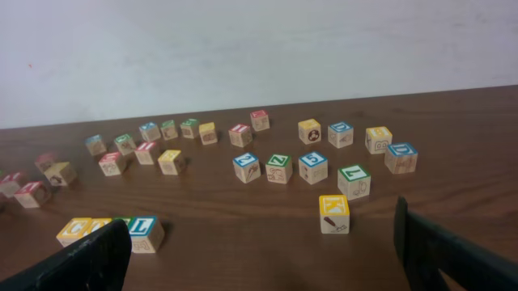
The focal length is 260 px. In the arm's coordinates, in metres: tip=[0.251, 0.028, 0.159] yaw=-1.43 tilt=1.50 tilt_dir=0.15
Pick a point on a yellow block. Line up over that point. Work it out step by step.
Yellow block: at (333, 204)
Where the gripper would land: below the picture
Gap right in the picture ≈ 0.065 m
Gap up in the picture ≈ 0.156 m
Picture right, in the arm's axes = (cos(yaw), sin(yaw)) = (cos(-1.43), sin(-1.43)) = (0.140, -0.990)
Picture up, in the arm's axes = (-sin(yaw), cos(yaw)) = (0.990, 0.140)
Move = gap right × picture right + gap up × picture up = 0.065 × (0.140, -0.990) + 0.156 × (0.990, 0.140) = (0.164, -0.043) m
Target = tip + move = (0.251, 0.028) + (0.164, -0.043) = (0.415, -0.015) m
Distance to move = √(0.164² + (-0.043)²) = 0.170 m
Already lined up (within 0.02 m)? 0.170 ≥ 0.02, so no
